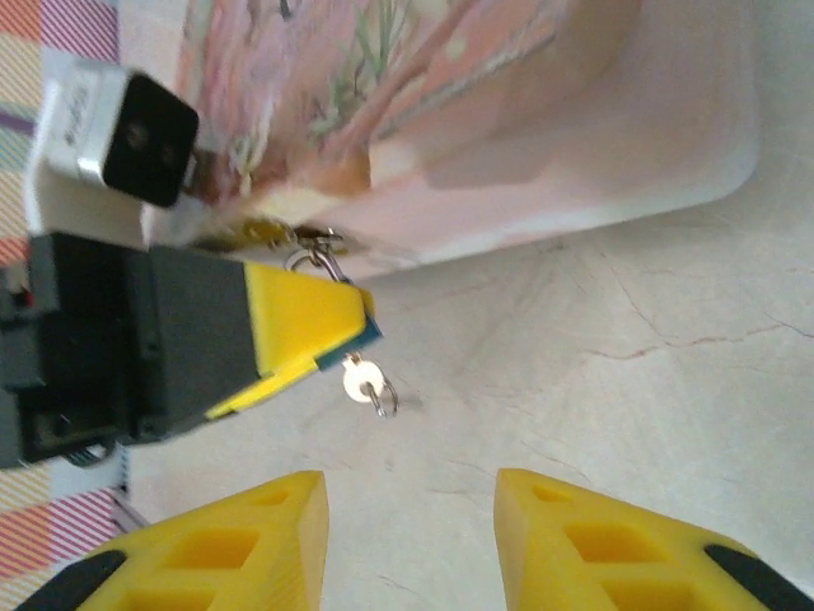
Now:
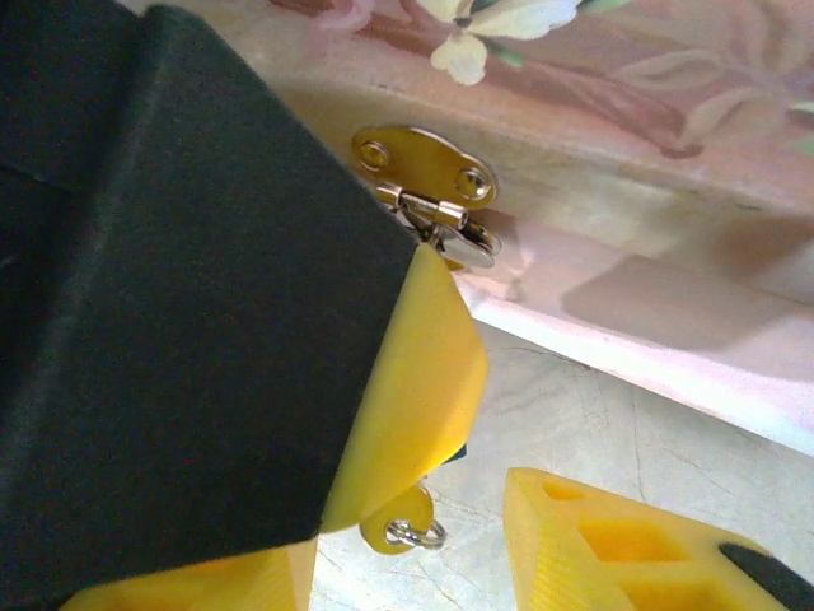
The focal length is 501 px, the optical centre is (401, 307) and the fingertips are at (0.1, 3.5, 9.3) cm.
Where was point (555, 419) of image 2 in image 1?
[558, 297]
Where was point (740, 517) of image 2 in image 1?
[722, 291]
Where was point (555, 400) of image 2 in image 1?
[552, 284]
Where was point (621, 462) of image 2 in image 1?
[615, 301]
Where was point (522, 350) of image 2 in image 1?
[517, 263]
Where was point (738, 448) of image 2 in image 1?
[697, 239]
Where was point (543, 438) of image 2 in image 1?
[558, 314]
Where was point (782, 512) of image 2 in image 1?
[757, 270]
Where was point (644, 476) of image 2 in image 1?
[636, 301]
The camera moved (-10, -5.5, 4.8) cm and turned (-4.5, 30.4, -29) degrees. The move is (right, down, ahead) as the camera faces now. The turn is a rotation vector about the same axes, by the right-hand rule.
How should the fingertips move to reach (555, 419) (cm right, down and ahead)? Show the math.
Match in image 1: (558, 297)
Lens distortion: small
With the camera's turn undone = (558, 297) rotated by (4.5, -30.4, 29) degrees = (292, 268)
Shift in x = 292 - 555 = -263 px
Pixels from centre = 292 - 401 = -109 px
Depth = (focal length * move right - pixels from centre * move ahead) / shift = (501 * (-10) - (-109) * 4.8) / (-263) = (-5010 - (-523.2)) / (-263) = -4486.8 / (-263) = 17.1 cm
Right of the camera = (x - centre x) * depth / focal length = (555 - 401) * 17.1 / 501 = 5.3 cm
Down from the camera = (y - centre y) * depth / focal length = (419 - 307) * 17.1 / 501 = 3.8 cm
Offset = (right, down, depth) - fingertips = (5.3, 3.8, 17.1) - (0.1, 3.5, 9.3) = (5.2, 0.3, 7.8) cm
Between the fingers? no
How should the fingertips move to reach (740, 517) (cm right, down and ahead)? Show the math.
Match in image 1: (722, 291)
Lens distortion: small
With the camera's turn undone = (722, 291) rotated by (4.5, -30.4, 29) degrees = (412, 330)
Shift in x = 412 - 740 = -328 px
Pixels from centre = 412 - 401 = 11 px
Depth = (focal length * move right - pixels from centre * move ahead) / shift = (501 * (-10) - 11 * 4.8) / (-328) = (-5010 - 52.8) / (-328) = -5062.8 / (-328) = 15.4 cm
Right of the camera: about 10.6 cm
Down from the camera: about 6.5 cm
Offset = (right, down, depth) - fingertips = (10.6, 6.5, 15.4) - (0.1, 3.5, 9.3) = (10.5, 3.0, 6.1) cm
Between the fingers? no
